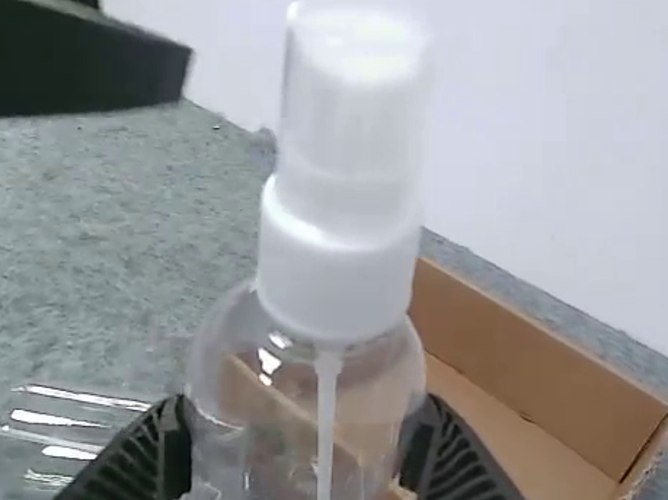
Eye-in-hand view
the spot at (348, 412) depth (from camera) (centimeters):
11.3
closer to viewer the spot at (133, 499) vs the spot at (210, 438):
spot at (133, 499)
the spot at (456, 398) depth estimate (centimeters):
35.6
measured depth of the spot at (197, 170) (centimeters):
52.9
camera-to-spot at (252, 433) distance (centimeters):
11.5
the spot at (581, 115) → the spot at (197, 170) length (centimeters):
28.9
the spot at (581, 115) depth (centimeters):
45.6
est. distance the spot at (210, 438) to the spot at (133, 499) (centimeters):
2.3
